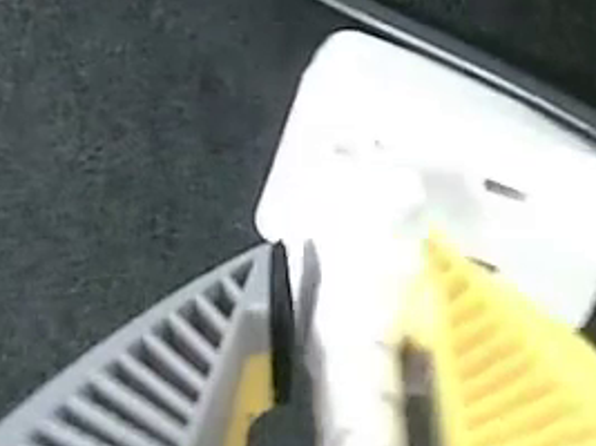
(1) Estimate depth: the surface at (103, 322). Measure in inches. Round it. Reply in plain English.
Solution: Looks like 6 inches.
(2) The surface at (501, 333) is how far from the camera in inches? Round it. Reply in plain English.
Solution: I'd say 4 inches.
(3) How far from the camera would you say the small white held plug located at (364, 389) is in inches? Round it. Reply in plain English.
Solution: Approximately 4 inches.
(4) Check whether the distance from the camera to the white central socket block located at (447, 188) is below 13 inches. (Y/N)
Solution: Y
